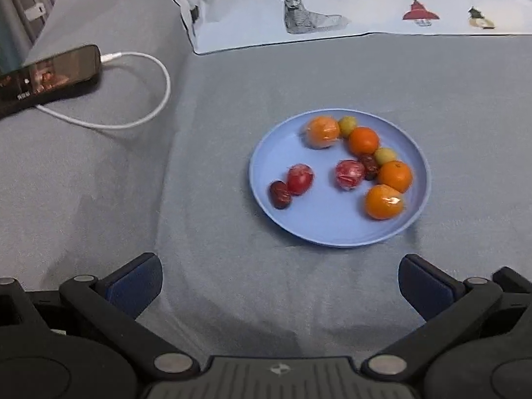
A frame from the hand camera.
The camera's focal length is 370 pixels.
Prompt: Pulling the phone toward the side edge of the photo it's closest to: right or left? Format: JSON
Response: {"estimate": "left"}

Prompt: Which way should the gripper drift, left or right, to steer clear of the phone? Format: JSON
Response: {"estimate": "right"}

